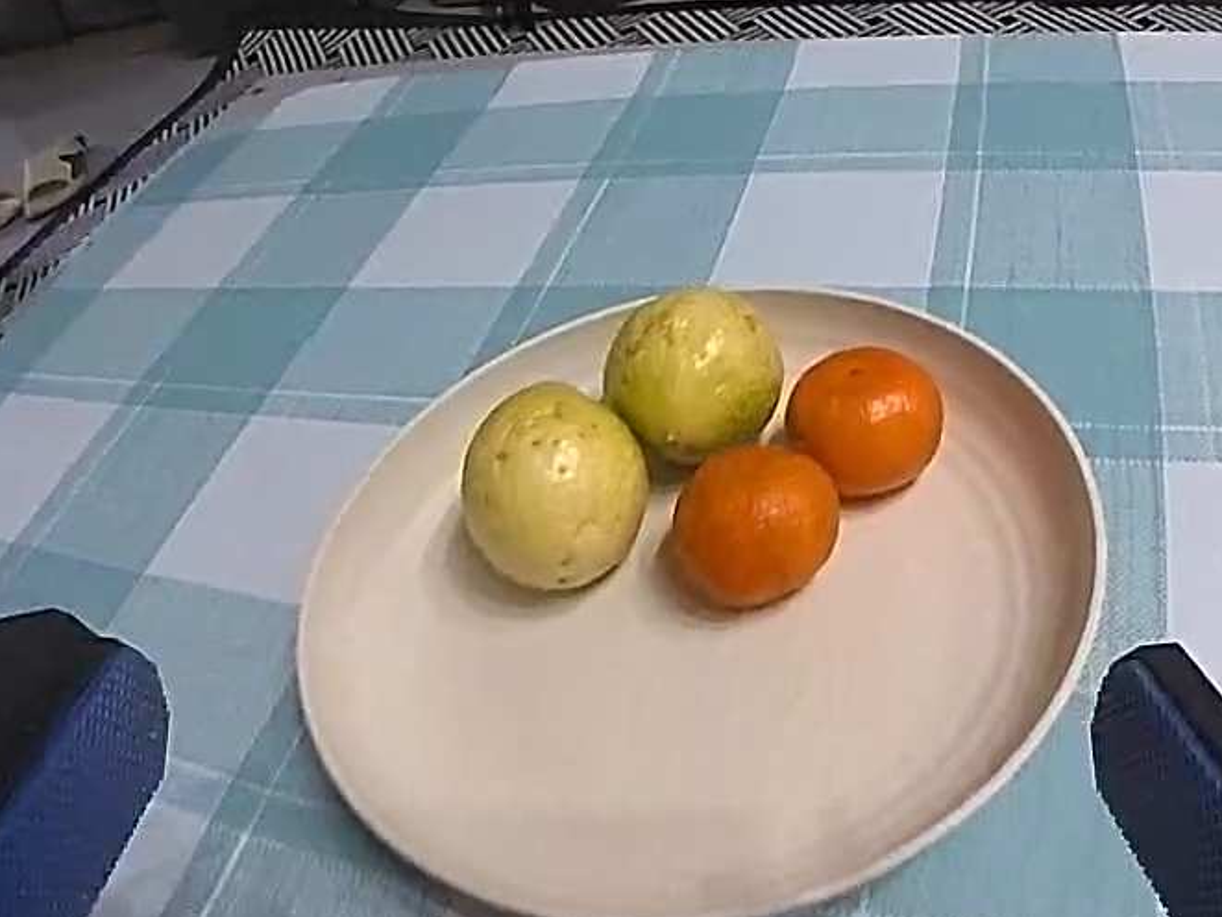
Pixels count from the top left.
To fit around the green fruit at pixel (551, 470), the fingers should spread forty-five millimetres.
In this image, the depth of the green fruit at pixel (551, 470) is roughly two hundred sixty-five millimetres.
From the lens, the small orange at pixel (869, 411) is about two hundred seventy-three millimetres away.
